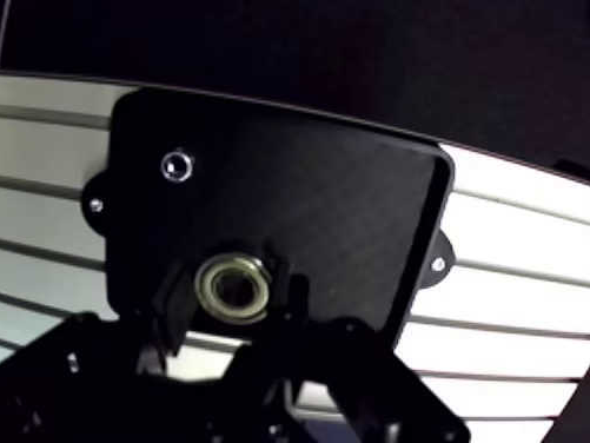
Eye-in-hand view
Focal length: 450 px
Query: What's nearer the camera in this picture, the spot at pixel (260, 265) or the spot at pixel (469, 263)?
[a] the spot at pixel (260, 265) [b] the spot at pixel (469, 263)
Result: a
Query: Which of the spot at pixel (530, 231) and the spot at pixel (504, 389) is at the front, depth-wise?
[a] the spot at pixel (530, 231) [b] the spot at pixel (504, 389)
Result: a
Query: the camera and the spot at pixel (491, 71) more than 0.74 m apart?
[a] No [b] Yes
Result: b
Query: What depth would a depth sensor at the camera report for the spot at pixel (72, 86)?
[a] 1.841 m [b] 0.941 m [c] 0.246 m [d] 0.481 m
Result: c
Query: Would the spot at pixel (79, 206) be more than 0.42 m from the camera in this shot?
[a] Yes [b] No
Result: b
